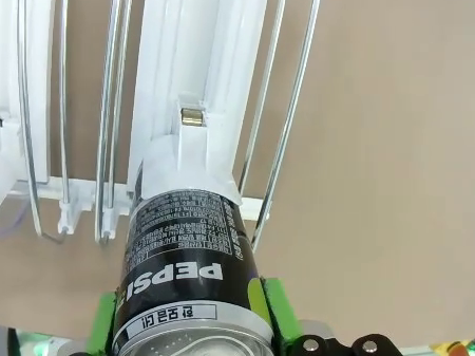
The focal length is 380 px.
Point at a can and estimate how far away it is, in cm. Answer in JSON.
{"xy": [192, 352], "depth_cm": 10.8}
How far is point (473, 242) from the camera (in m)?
0.29
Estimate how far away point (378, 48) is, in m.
0.21
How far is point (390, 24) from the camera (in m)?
0.20
